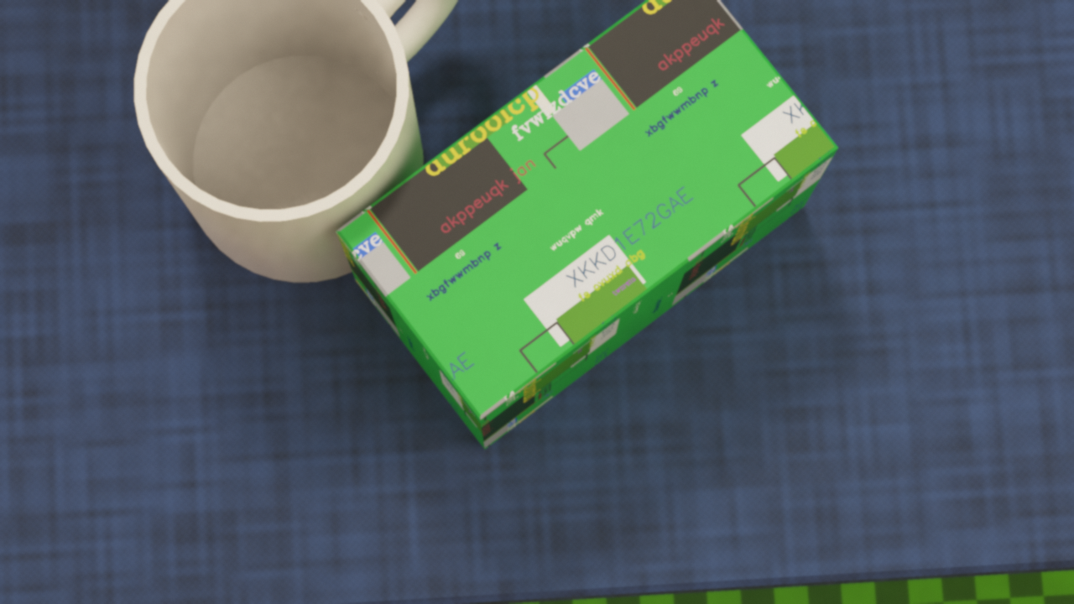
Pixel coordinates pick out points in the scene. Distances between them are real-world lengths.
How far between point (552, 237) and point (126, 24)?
0.562 feet

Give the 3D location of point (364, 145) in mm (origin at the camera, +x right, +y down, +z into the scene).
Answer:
(-52, -47, 717)

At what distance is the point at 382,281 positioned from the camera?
24.91 inches

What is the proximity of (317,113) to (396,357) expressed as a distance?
0.08m

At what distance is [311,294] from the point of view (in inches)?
28.09

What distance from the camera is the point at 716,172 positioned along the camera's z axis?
25.11 inches

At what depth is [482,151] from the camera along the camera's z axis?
638 mm

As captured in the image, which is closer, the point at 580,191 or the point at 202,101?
the point at 580,191

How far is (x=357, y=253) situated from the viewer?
24.95 inches

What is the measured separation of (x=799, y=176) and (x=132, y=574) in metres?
0.23

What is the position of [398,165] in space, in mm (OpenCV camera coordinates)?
(-37, -37, 647)

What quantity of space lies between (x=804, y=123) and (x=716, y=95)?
2.4 cm

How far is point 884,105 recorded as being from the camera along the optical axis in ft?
2.37

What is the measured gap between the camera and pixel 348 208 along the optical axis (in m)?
0.63

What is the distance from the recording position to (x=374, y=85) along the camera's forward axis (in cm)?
72.0

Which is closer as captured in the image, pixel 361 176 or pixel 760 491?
pixel 361 176
